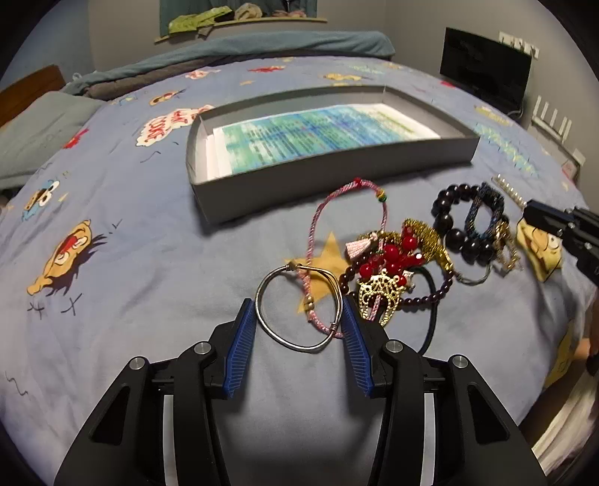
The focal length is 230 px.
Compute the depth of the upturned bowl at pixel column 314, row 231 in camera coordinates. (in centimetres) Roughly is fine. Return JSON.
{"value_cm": null}
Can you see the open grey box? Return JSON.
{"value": true}
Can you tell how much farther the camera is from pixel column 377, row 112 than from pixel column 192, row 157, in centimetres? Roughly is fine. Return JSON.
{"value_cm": 11}
